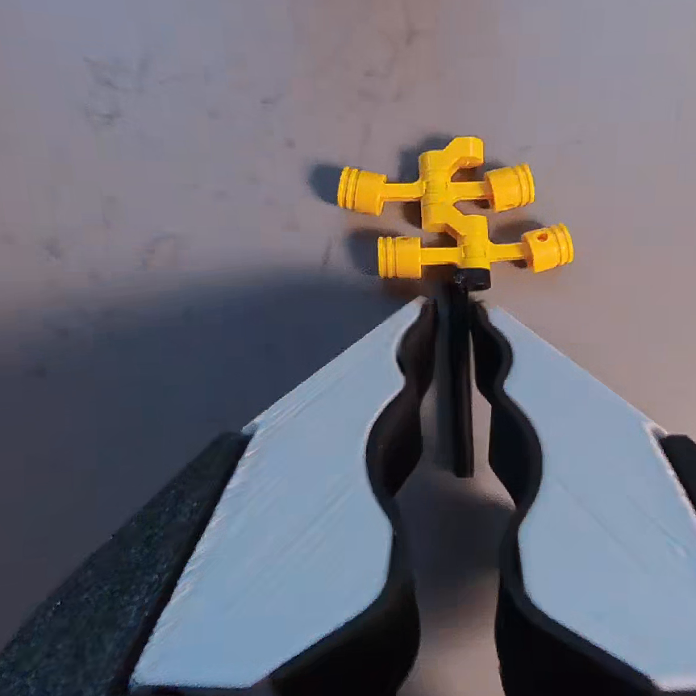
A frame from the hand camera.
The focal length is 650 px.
Prompt: Determine whether the point at (262, 548) is positioned farther from the camera than the point at (370, 47).
Response: No

Prompt: Determine whether the grey table at (23, 23) is positioned farther from the camera than the point at (289, 458).
Response: Yes

Prompt: Depth of the point at (602, 221) from the viewer? Reply in plain English.
Response: Roughly 15.3 cm.

